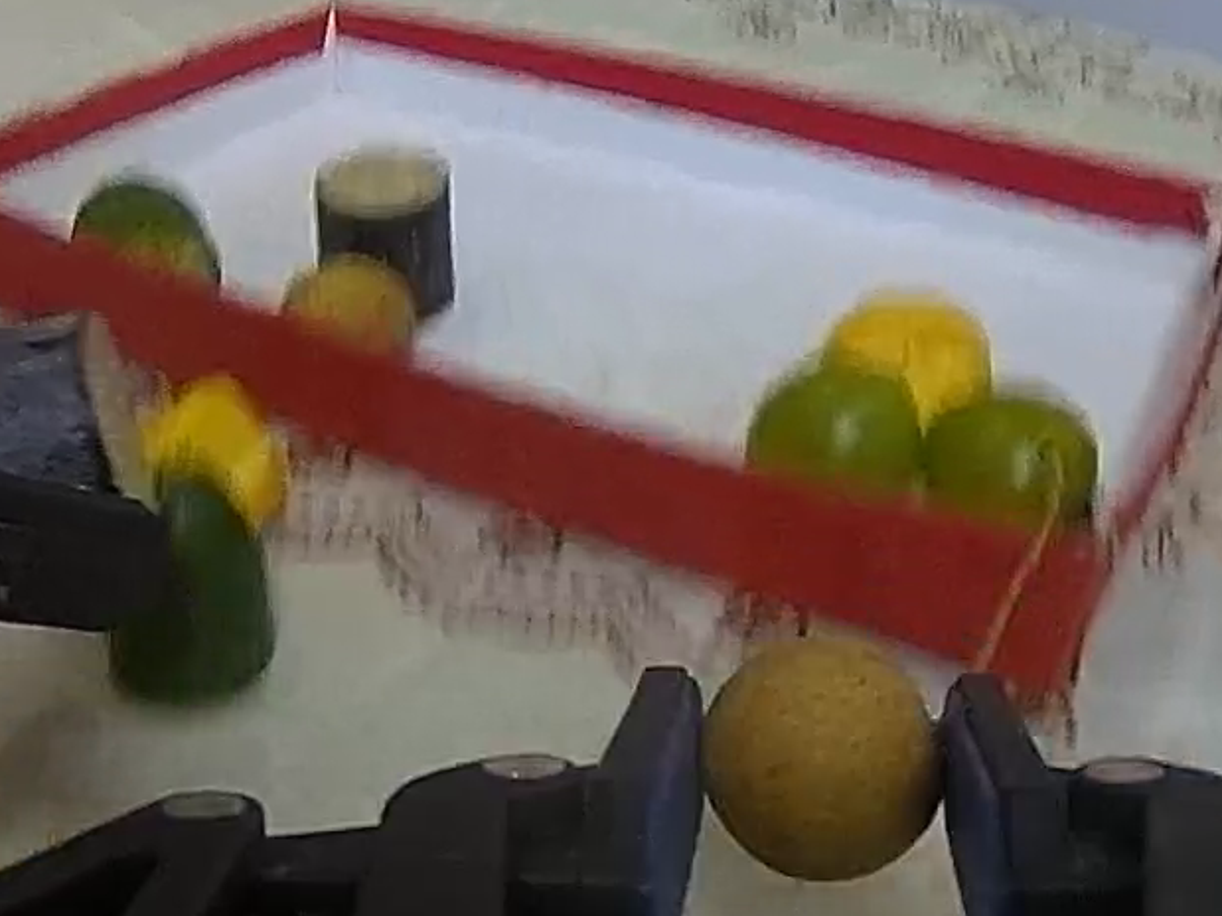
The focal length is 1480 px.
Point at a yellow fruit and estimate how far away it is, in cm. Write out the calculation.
Pixel: (818, 737)
Endpoints: (821, 638), (821, 881)
Size in the image = 881 - 638 = 243 px
Actual size ≈ 2.3 cm
Distance = focal length × actual size / size in the image = 1480 × 2.3 / 243 = 14.0 cm
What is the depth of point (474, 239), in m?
0.406
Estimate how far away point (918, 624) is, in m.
0.267
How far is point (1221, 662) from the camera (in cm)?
27.9
